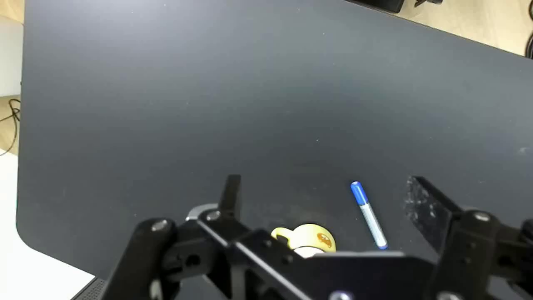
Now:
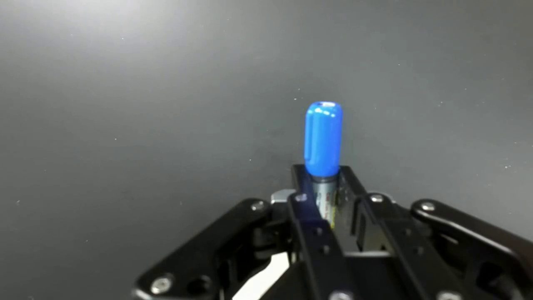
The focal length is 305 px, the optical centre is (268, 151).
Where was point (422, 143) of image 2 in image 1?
[414, 165]
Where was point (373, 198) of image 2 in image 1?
on the gripper
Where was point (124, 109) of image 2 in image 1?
[197, 152]
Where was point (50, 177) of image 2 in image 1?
[154, 198]
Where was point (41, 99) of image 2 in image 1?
[140, 148]
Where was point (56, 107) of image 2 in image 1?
[151, 153]
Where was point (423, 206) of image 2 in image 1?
on the gripper
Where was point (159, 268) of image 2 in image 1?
on the gripper
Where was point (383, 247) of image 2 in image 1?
on the gripper
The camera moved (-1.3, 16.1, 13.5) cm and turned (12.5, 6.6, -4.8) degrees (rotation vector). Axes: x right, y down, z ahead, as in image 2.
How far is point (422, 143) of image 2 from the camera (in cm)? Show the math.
In image 1: (414, 165)
Lens distortion: small
Without the rotation = (414, 165) rotated by (-12.5, -6.6, 4.8) degrees = (373, 242)
Parallax in y = 242 - 143 = 99 px
Pixels from centre = 242 - 151 = 91 px
Depth = (focal length · move down - pixels from centre · move ahead) / parallax = (305 · 16.1 - 91 · 13.5) / 99 = (4910.5 - 1228.5) / 99 = 3682 / 99 = 37.2 cm
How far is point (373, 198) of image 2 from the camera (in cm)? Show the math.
In image 1: it moves with the camera, so can't triangulate
Depth by eye ≈ 12.8 cm
